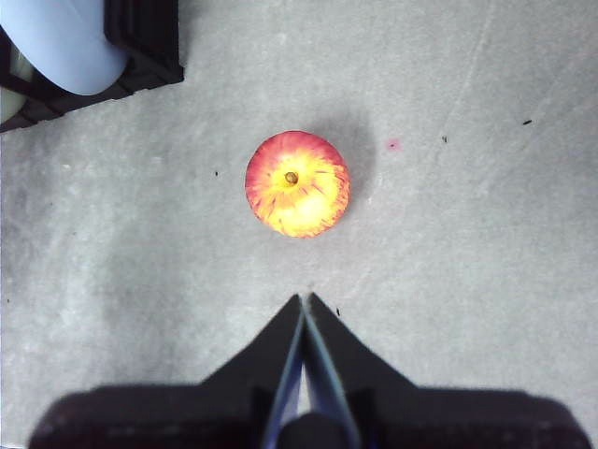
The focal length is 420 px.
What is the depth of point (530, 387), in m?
0.27
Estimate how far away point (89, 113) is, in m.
0.46
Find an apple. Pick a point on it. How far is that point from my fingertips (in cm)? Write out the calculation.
Where the fingertips would meet: pixel (306, 304), depth ≈ 13.4 cm
Apple: pixel (297, 182), depth ≈ 28.0 cm
Forward = object depth − fingertip depth = 28.0 − 13.4 = 14.6 cm
Right of the fingertips ≈ -0.6 cm
Down from the fingertips ≈ -5.3 cm
Straight-line distance = √(forward² + right² + down²) = √(14.6² + (-0.6)² + (-5.3)²) = 15.5 cm
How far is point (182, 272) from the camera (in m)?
0.39
